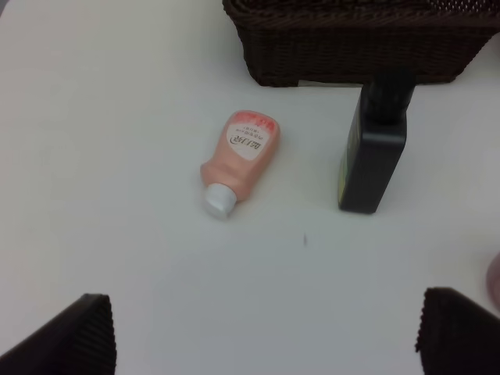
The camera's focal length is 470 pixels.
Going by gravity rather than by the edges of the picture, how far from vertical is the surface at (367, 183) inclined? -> Approximately 3°.
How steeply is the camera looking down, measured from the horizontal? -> Approximately 55°.
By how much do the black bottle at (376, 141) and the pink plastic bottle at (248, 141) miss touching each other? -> Approximately 6.2 centimeters.
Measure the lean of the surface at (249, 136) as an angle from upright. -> Approximately 89°.
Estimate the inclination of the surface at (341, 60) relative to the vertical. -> Approximately 8°.
